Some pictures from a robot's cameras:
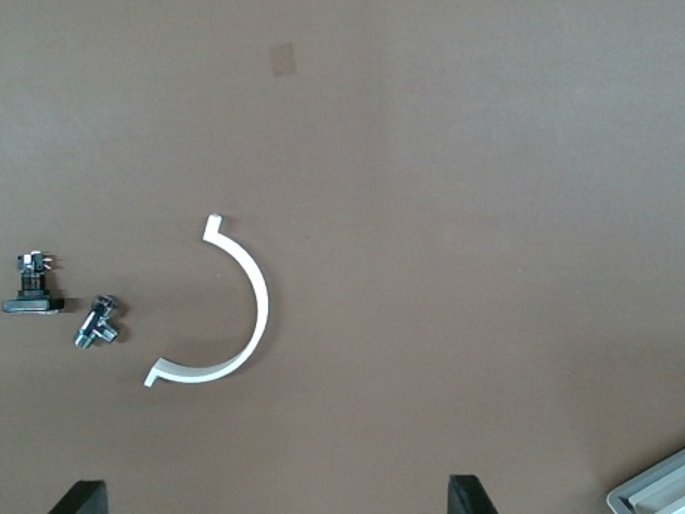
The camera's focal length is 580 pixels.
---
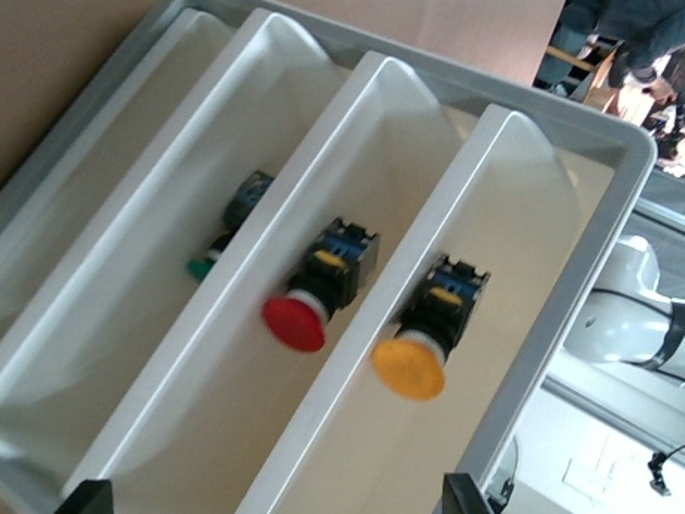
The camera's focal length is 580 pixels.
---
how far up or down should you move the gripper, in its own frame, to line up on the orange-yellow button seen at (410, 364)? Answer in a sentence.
On the wrist cam picture, the orange-yellow button seen at (410, 364) is away from where the fingers aim, vertically, by 0.8 centimeters up.

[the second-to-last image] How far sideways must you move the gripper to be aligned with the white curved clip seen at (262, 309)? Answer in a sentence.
The side offset from the fingertips to the white curved clip seen at (262, 309) works out to 4.6 centimeters to the left.

